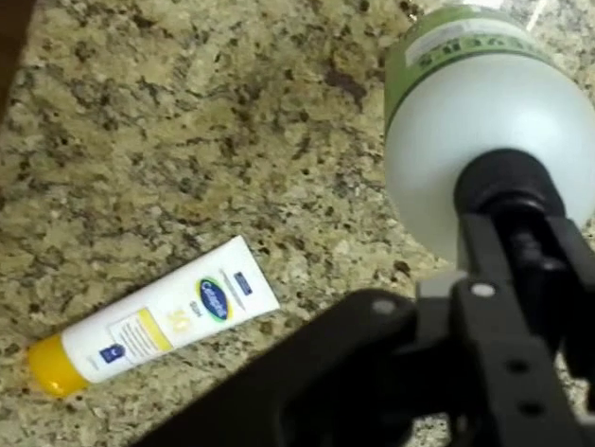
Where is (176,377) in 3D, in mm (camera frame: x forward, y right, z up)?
(536, -87, -112)

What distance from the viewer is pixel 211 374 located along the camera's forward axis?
0.534 meters

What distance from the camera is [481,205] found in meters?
0.168

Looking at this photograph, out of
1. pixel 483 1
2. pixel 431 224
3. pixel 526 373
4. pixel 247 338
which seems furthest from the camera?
pixel 247 338

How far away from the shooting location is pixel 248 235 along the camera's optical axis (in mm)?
489

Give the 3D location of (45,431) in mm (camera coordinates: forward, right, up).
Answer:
(556, -182, -152)

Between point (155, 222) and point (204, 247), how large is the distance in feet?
0.120

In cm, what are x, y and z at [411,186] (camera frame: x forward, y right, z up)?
(19.9, 3.3, 1.1)

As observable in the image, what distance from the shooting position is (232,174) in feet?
1.550

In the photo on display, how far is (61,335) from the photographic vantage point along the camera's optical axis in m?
0.505

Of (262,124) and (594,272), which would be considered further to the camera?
(262,124)

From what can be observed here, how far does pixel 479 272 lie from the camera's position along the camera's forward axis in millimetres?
133

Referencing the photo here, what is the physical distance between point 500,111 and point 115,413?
44.5cm

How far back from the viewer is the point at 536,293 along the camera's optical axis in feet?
0.456

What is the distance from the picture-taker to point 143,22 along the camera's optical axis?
17.22 inches

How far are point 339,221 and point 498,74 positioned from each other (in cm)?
29.8

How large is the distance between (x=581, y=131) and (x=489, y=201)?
44mm

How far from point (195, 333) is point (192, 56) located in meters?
0.189

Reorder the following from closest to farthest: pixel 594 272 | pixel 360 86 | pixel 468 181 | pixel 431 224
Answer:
1. pixel 594 272
2. pixel 468 181
3. pixel 431 224
4. pixel 360 86

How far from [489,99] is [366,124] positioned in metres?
0.270

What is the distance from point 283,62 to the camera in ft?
1.446

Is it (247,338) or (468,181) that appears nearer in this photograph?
(468,181)

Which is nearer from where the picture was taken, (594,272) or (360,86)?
(594,272)
